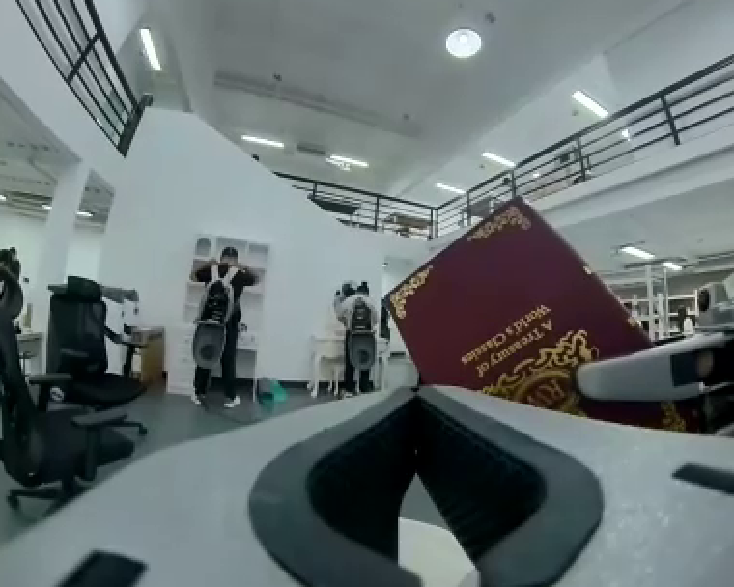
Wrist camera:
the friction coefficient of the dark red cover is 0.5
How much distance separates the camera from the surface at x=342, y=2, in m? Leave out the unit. 3.44
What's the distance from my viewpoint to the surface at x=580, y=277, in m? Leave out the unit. 0.20
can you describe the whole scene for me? it's a big white indoor space with a high ceiling, strip lights and an upper level with black railings. a dark red hardcover with gold decoration is held up close to the camera, above a gripper's dark jaws. in the background two people wearing backpacks stand with their backs to us near white furniture, and there are black office chairs on the left.
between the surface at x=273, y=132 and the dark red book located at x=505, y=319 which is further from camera surface at x=273, y=132
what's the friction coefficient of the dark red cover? 0.5
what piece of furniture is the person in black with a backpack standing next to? they're standing next to a white shelf unit against the wall.
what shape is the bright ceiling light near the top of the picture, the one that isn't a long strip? round
